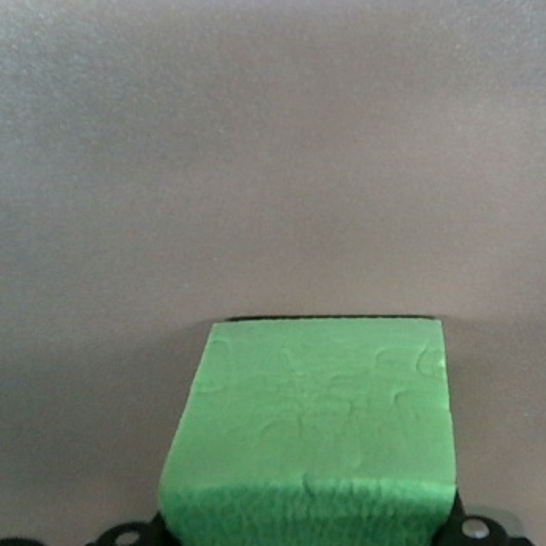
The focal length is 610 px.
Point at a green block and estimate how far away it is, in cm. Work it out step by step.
Pixel: (307, 485)
Edges: (163, 472), (455, 472)
Apparent span = 455 - 163 = 292 px
Actual span ≈ 5.3 cm
Distance = focal length × actual span / apparent span = 610 × 5.3 / 292 = 11.1 cm
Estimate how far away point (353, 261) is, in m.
0.161
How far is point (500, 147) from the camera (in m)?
0.150
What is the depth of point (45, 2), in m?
0.139
